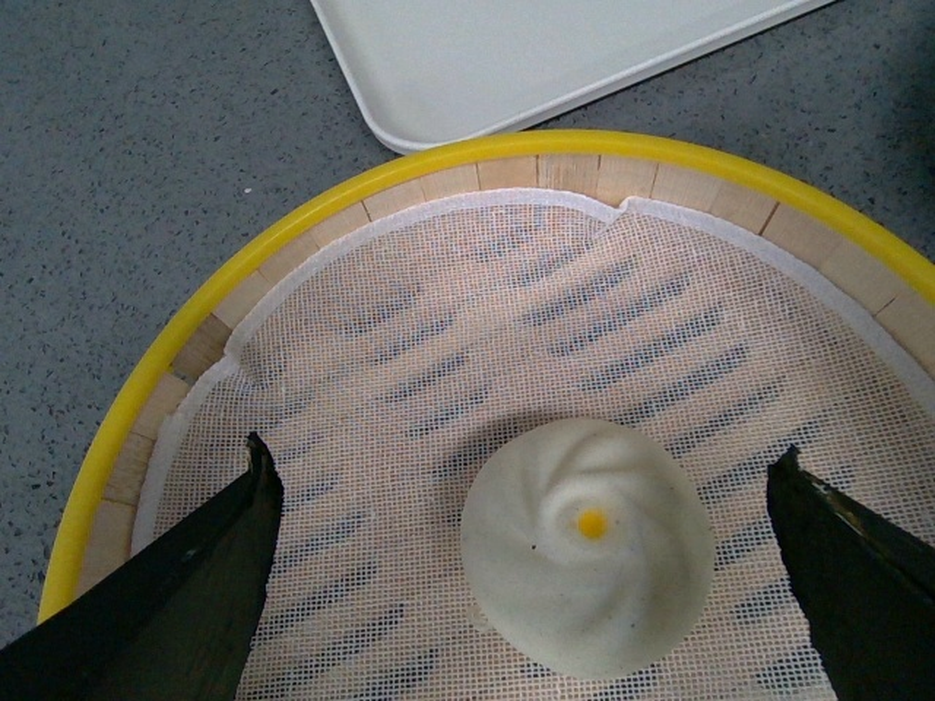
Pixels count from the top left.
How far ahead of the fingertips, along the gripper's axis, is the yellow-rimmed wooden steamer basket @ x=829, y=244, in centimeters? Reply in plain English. 6.3 cm along the approach axis.
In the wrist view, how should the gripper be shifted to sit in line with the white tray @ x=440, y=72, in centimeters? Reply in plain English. I'd say 2.0 cm to the left and 5.1 cm up.
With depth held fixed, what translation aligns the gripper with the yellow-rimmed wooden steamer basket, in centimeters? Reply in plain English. Move the gripper 8.2 cm to the right and 2.2 cm up.
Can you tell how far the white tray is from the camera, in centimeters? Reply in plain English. Estimated at 25.5 cm.
